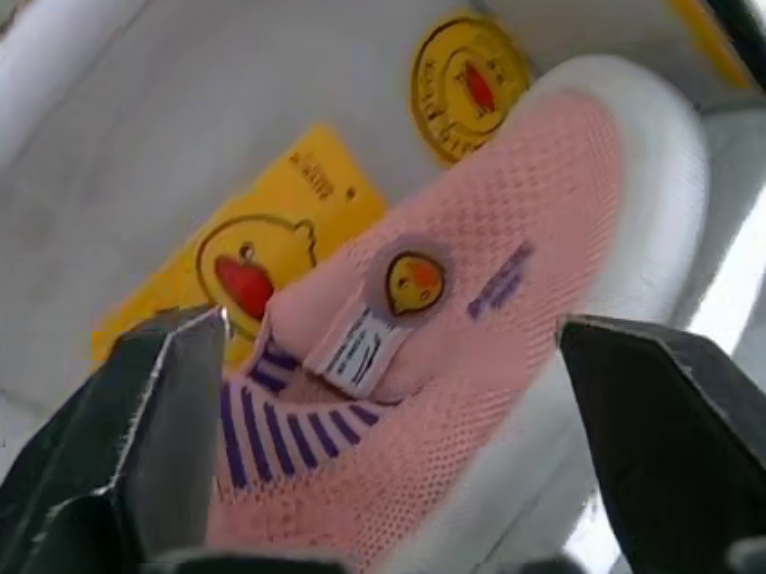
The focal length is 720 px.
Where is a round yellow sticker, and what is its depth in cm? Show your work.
Position in the image: (468, 80)
Endpoints: (417, 127), (508, 36)
Apparent span = sqrt((508 - 417)^2 + (127 - 36)^2) = 129 px
Physical span: about 3.5 cm
Depth = focal length * physical span / apparent span = 720 * 3.5 / 129 = 19.5 cm
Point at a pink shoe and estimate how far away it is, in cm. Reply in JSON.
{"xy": [392, 364], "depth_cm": 16.7}
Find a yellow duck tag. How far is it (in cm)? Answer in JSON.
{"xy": [314, 201], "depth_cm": 18.2}
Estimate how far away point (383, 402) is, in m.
0.162
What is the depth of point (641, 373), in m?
0.084
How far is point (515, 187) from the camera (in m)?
0.160
